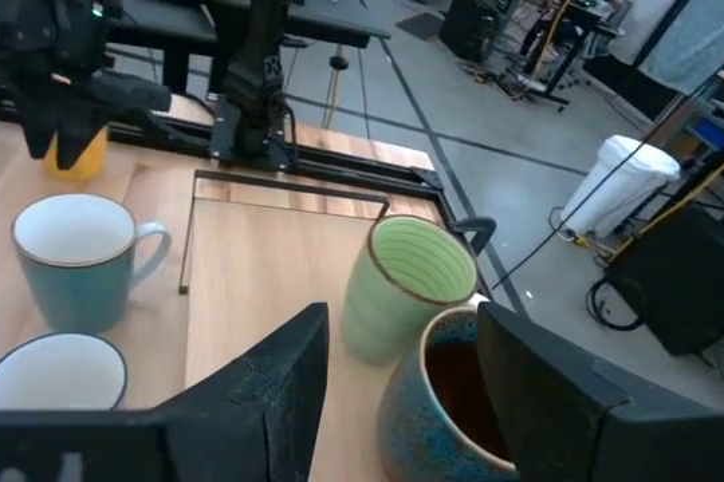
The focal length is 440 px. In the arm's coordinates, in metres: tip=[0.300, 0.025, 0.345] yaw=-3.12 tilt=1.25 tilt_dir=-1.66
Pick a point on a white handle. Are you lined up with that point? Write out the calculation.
White handle: at (150, 228)
Where the gripper would land if lowered straight down: below the picture
Gap right in the picture: about -0.156 m
Gap up in the picture: about 0.273 m
Picture right, in the arm's axes = (cos(yaw), sin(yaw)) = (cos(-3.12), sin(-3.12)) = (-1.000, -0.022)
Picture up, in the arm's axes = (-sin(yaw), cos(yaw)) = (0.022, -1.000)
Move = gap right * picture right + gap up * picture up = -0.156 * (-1.000, -0.022) + 0.273 * (0.022, -1.000) = (0.162, -0.270) m
New position = tip + move = (0.300, 0.025) + (0.162, -0.270) = (0.462, -0.245) m
Length of the move = sqrt(0.162^2 + (-0.270)^2) = 0.315 m
Lined up (within 0.02 m)? 0.315 >= 0.02, so no
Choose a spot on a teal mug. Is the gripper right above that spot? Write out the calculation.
Teal mug: at (77, 232)
Where the gripper would land if lowered straight down: below the picture
Gap right in the picture: about -0.204 m
Gap up in the picture: about 0.229 m
Picture right, in the arm's axes = (cos(yaw), sin(yaw)) = (cos(-3.12), sin(-3.12)) = (-1.000, -0.022)
Picture up, in the arm's axes = (-sin(yaw), cos(yaw)) = (0.022, -1.000)
Move = gap right * picture right + gap up * picture up = -0.204 * (-1.000, -0.022) + 0.229 * (0.022, -1.000) = (0.209, -0.225) m
New position = tip + move = (0.300, 0.025) + (0.209, -0.225) = (0.509, -0.200) m
Length of the move = sqrt(0.209^2 + (-0.225)^2) = 0.307 m
Lined up (within 0.02 m)? 0.307 >= 0.02, so no
